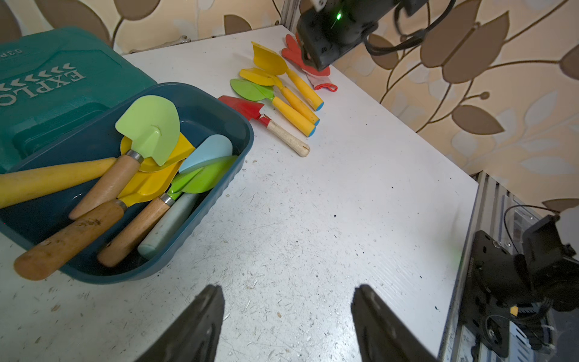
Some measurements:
Input: Would the dark teal storage box @ (222, 121) be too far away for the gripper fingertips to reach if they can move at most 20 centimetres in a straight line?
a: No
b: Yes
Output: b: Yes
Input: Does a forward translation of 20 centimetres carry the gripper's fingertips past the point level with the red shovel @ (250, 108)?
a: No
b: Yes
Output: a: No
Input: Is the gripper to the left or right of the red shovel @ (250, 108) in the image?
a: left
b: right
Output: b: right
